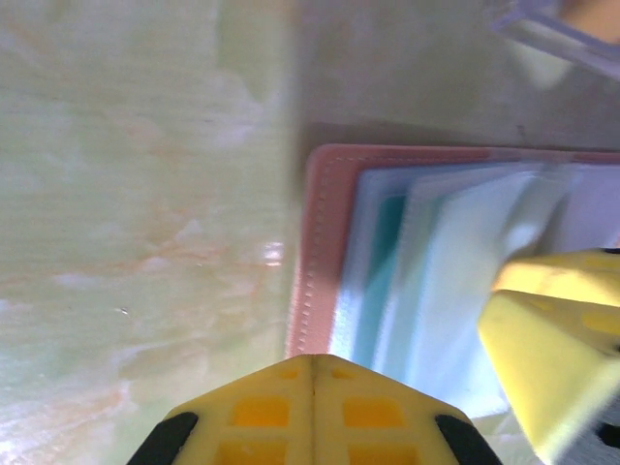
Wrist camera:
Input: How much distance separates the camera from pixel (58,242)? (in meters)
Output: roughly 0.07 meters
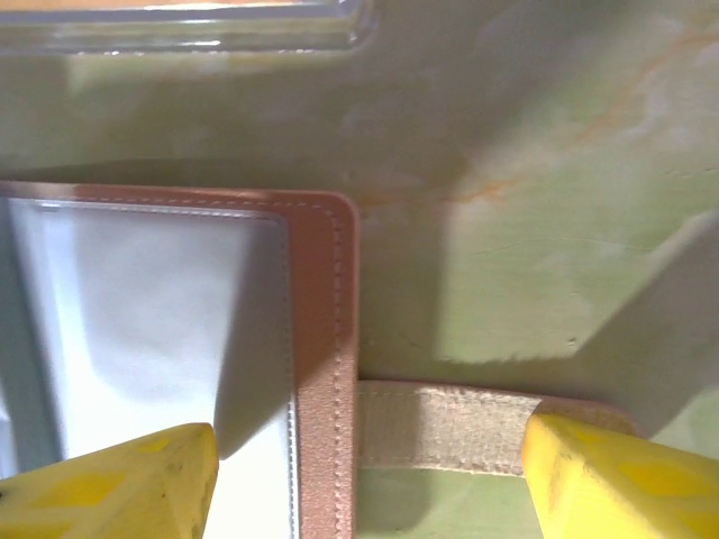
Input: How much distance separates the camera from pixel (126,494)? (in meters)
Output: roughly 0.06 meters
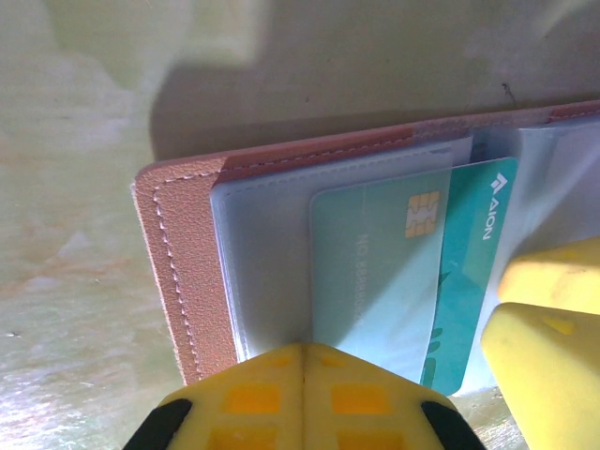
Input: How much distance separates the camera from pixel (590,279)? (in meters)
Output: roughly 0.09 meters
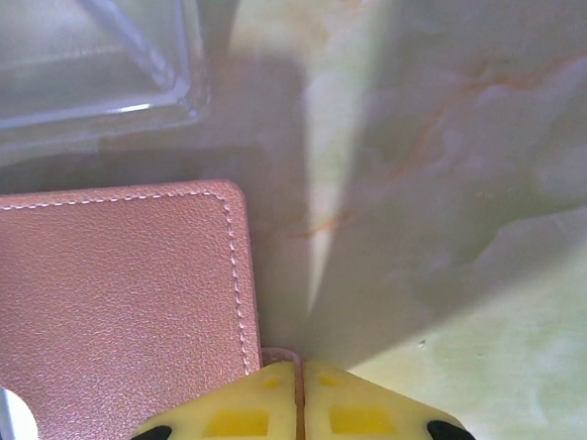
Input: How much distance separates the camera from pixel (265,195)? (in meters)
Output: roughly 0.09 meters
